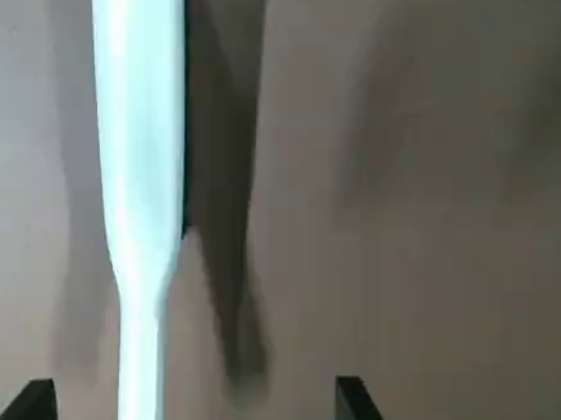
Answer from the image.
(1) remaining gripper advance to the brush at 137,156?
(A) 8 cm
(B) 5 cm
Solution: A
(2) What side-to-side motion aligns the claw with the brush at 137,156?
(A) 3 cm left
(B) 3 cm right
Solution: A
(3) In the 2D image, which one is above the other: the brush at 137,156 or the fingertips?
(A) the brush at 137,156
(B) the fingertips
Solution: A
